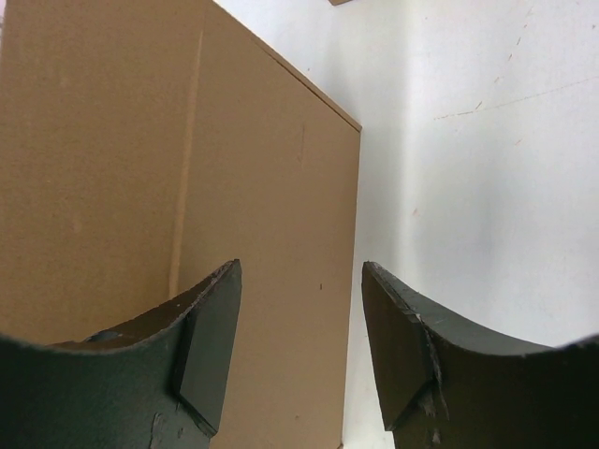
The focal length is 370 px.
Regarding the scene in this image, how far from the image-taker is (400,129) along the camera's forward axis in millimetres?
286

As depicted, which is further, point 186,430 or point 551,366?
point 186,430

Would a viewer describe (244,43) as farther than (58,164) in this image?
Yes

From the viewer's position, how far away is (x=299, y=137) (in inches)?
9.22

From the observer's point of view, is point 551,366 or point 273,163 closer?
point 551,366

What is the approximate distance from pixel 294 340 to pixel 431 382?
0.569 ft

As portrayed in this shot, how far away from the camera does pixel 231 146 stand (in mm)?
184

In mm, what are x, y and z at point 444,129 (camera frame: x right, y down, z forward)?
(102, -71, 265)

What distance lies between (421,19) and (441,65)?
0.046 meters

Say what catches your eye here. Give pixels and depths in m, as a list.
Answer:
- box [140, 140]: 0.144 m

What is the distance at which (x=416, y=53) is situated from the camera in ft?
0.931

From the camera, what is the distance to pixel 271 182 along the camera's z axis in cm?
21.1

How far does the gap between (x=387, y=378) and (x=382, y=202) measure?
20.1 centimetres

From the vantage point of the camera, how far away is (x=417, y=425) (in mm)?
78

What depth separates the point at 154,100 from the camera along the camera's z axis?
0.149m

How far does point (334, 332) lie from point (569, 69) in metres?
0.232

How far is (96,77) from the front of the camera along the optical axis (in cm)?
13.1

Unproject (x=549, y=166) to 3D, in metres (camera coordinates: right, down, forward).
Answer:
(0.152, -0.037, 0.224)
